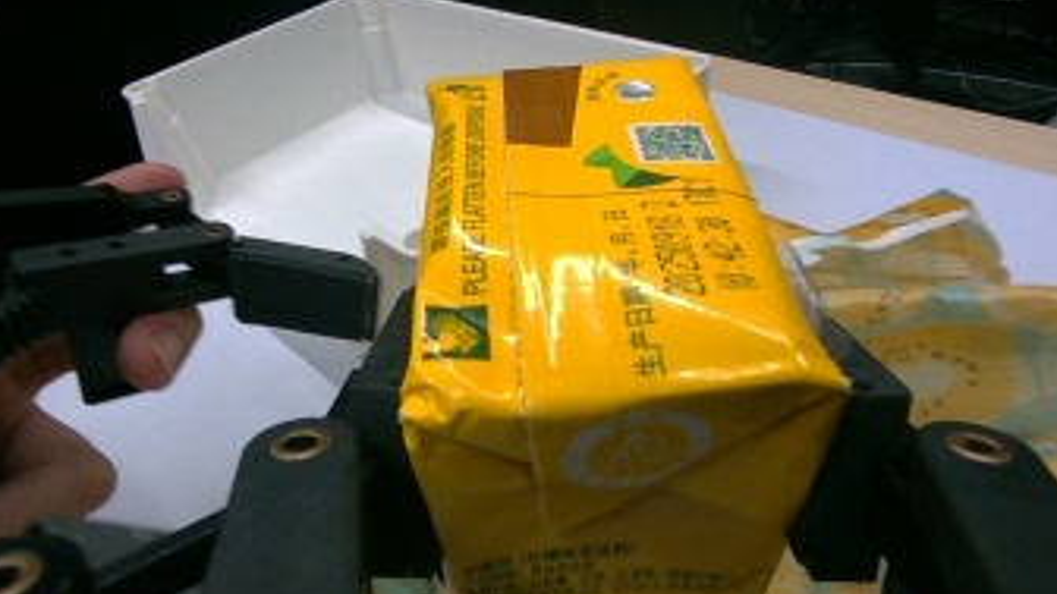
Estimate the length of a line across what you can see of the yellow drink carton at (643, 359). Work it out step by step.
Real size ≈ 4.1 cm
Edge pixels: (410, 359), (832, 359)
Apparent size = 832 - 410 = 422 px
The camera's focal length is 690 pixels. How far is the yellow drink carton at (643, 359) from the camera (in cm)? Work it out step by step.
Depth = focal length * real size / apparent size = 690 * 4.1 / 422 = 6.7 cm
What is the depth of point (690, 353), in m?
0.07
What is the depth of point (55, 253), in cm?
16.2
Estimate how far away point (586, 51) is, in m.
0.39
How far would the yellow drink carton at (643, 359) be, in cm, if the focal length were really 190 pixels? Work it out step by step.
Depth = focal length * real size / apparent size = 190 * 4.1 / 422 = 1.8 cm
